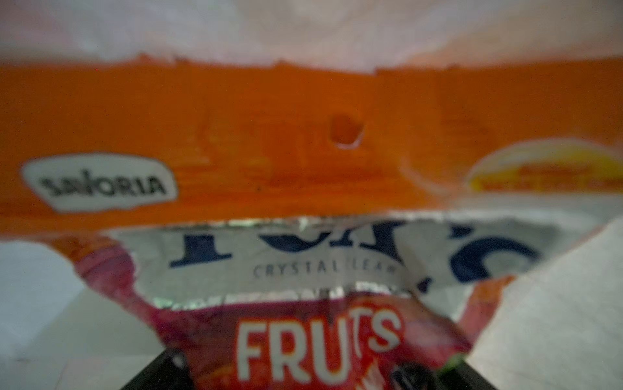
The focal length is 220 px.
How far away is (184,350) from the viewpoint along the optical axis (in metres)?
0.068

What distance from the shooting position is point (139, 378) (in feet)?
0.223

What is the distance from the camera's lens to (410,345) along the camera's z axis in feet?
0.198

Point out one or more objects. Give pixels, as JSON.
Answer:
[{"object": "white packet", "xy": [336, 257]}, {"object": "orange glossy packet", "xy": [269, 135]}, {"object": "red crinkly packet", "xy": [320, 337]}]
